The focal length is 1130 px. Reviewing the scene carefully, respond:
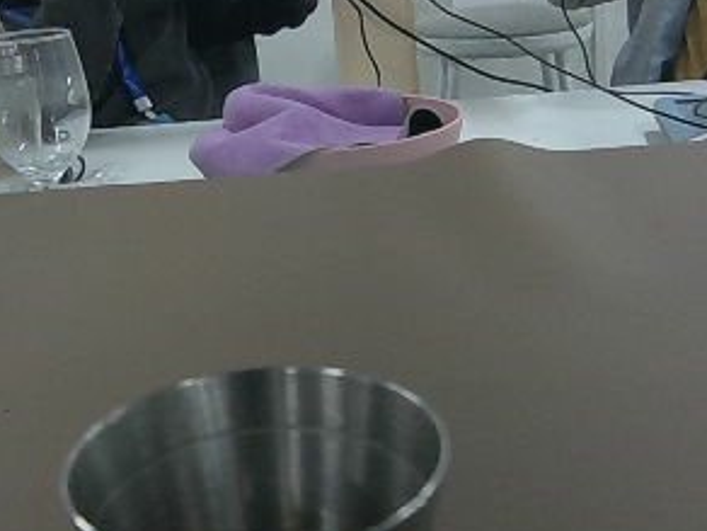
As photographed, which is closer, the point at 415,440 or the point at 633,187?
the point at 415,440

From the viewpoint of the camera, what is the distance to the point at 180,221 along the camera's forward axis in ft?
2.080

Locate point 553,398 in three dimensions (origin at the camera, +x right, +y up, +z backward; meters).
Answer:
(0.069, -0.046, -0.402)

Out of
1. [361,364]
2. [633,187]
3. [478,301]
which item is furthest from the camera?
[633,187]

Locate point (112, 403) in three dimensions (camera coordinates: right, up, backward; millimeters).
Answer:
(-89, -51, -422)

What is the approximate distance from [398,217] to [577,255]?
11.3cm

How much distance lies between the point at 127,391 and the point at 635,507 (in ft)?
0.634

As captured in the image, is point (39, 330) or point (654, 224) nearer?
point (39, 330)

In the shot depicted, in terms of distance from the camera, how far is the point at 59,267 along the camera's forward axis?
22.52 inches

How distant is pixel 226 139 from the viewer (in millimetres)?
821

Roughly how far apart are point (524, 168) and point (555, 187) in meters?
0.039

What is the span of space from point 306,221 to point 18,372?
0.205 m

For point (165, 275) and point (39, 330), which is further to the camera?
point (165, 275)

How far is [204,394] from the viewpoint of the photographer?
0.161m

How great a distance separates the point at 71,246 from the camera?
0.605 metres

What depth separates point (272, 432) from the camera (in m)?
0.163

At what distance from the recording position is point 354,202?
2.108ft

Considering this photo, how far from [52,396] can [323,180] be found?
296mm

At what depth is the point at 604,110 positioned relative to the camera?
4.165 ft

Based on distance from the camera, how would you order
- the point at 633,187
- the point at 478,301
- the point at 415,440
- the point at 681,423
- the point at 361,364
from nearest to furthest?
the point at 415,440, the point at 681,423, the point at 361,364, the point at 478,301, the point at 633,187

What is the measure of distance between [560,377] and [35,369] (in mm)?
207

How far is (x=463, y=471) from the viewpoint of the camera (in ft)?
1.187

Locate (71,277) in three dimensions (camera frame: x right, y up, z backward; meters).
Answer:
(-0.140, -0.006, -0.559)
